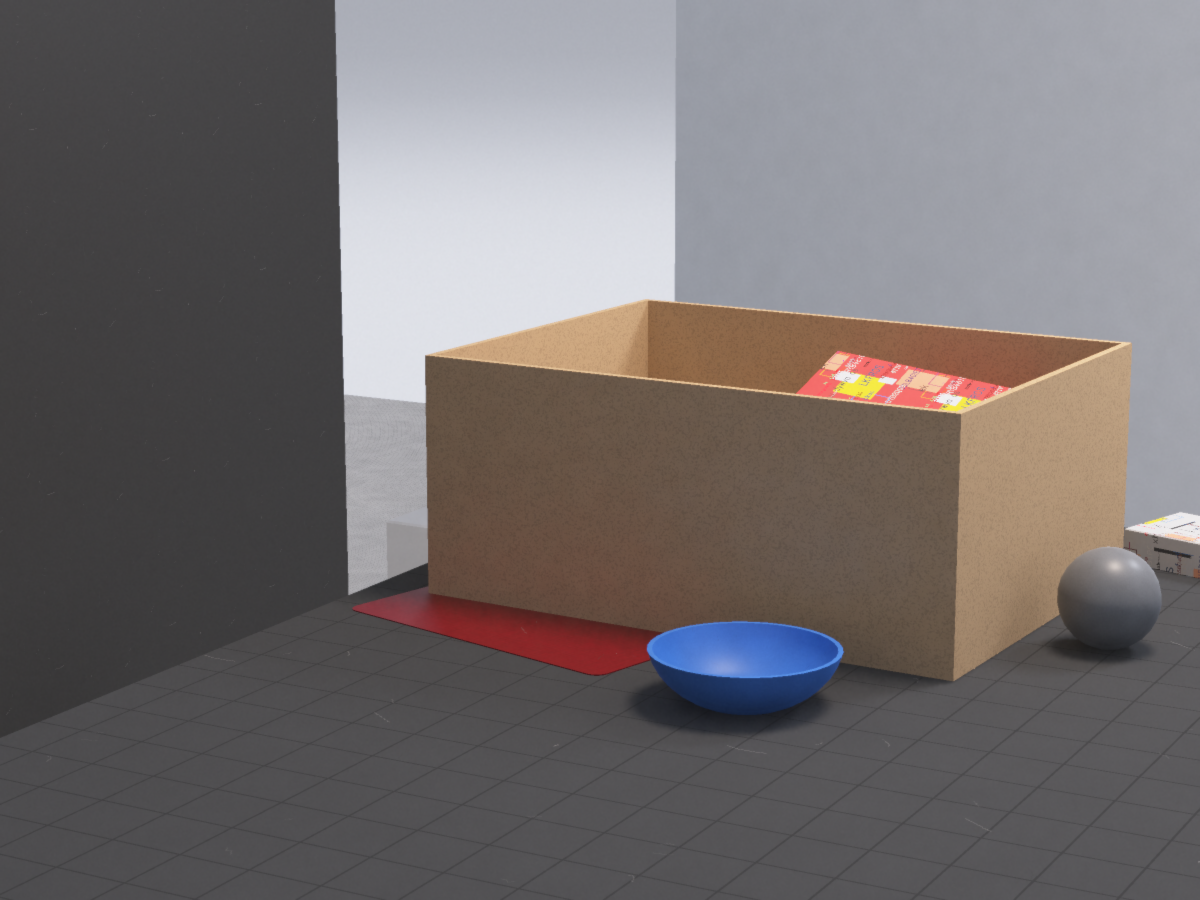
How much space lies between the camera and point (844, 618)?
1.600m

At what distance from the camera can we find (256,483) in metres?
2.211

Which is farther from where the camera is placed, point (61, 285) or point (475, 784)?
point (61, 285)

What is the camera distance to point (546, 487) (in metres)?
1.703

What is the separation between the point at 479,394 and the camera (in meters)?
1.718

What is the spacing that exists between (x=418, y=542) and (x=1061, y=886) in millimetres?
3706

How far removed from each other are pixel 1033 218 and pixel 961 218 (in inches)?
10.34

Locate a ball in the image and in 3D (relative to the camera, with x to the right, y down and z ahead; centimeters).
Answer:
(1109,598), at (32.4, 9.5, 160.2)

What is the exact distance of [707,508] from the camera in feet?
5.377

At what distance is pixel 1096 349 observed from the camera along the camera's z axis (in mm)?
1791

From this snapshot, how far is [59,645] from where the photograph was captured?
6.566 feet

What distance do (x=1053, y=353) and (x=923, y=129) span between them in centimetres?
434.4

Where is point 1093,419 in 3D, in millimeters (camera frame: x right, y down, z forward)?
(340, -21, 1731)

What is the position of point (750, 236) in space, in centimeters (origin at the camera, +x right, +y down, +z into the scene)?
(40.5, -57.4, 676.9)

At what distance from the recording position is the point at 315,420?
228.1 cm

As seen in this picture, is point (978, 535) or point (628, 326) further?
point (628, 326)

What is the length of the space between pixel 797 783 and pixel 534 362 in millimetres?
546

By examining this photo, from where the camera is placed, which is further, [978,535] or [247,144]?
[247,144]
